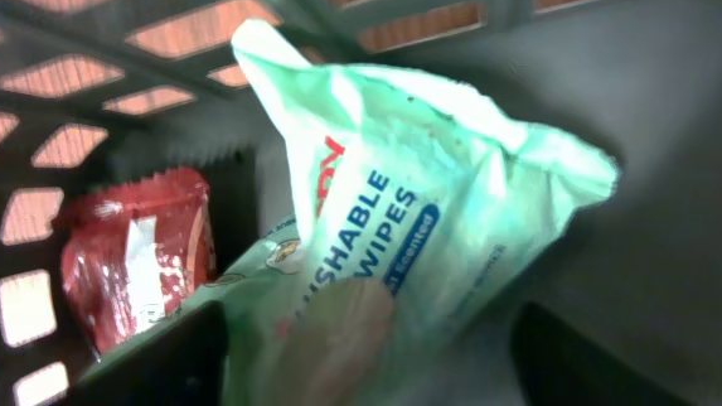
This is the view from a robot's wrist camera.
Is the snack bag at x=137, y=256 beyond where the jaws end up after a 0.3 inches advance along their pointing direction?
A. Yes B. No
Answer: A
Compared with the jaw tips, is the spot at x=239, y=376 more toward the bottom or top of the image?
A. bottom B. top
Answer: A
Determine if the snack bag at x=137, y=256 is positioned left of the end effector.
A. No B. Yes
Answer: B
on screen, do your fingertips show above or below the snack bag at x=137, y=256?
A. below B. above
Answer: A
